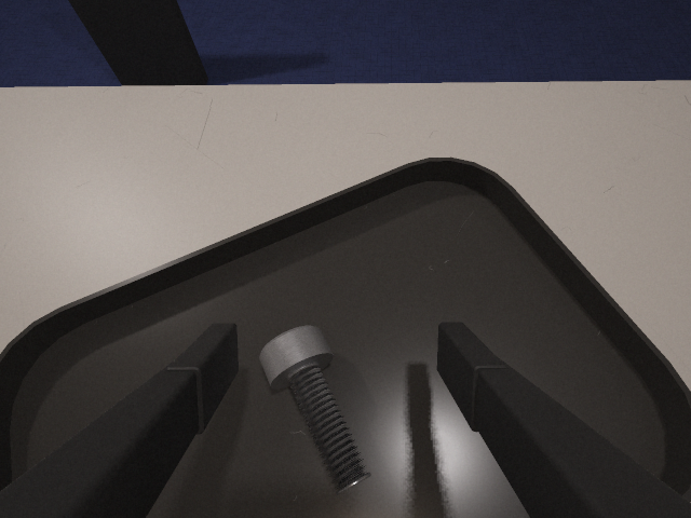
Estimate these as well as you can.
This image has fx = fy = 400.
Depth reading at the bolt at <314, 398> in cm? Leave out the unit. 16.5
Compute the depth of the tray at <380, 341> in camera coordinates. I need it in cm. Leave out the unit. 19.7
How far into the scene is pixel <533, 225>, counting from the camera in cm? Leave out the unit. 20.9
